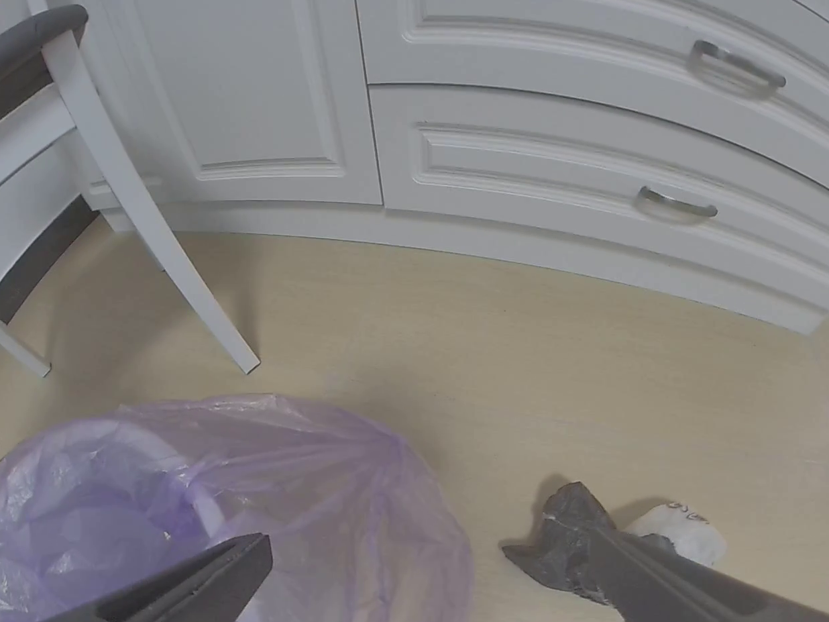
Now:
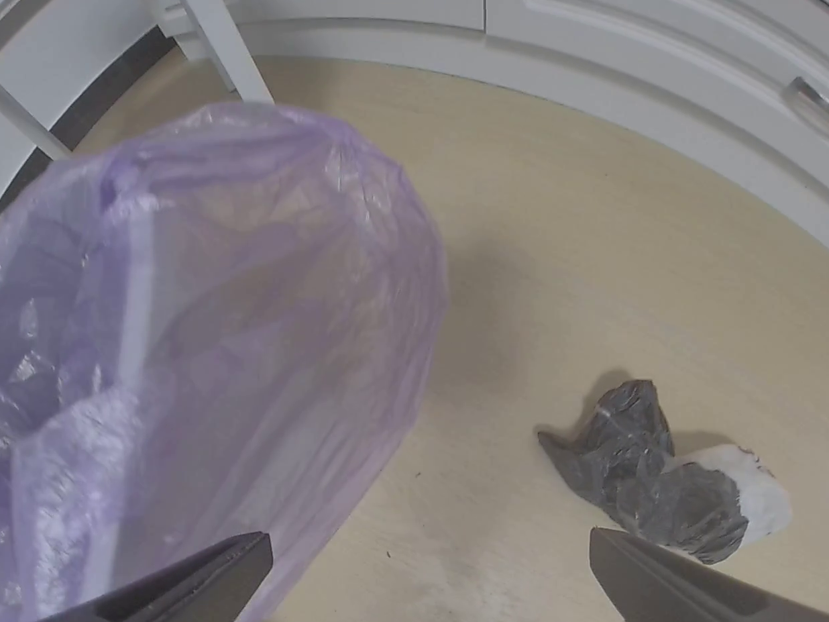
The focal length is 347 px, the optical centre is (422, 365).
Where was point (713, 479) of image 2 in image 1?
[651, 540]
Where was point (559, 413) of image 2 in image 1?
[514, 526]
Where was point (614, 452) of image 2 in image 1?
[567, 546]
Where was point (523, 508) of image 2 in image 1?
[508, 612]
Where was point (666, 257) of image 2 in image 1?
[568, 368]
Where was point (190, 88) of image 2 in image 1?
[120, 265]
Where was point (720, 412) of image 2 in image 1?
[646, 480]
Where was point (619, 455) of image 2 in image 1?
[571, 546]
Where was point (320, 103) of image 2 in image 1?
[249, 281]
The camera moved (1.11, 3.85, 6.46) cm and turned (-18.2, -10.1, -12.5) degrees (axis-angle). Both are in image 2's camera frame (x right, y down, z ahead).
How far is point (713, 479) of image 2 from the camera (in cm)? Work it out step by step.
In image 1: (651, 540)
Lens distortion: too large to triangulate
Estimated depth ≈ 18.8 cm
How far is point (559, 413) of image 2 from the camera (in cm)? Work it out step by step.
In image 1: (514, 526)
Lens distortion: too large to triangulate
Estimated depth ≈ 28.6 cm
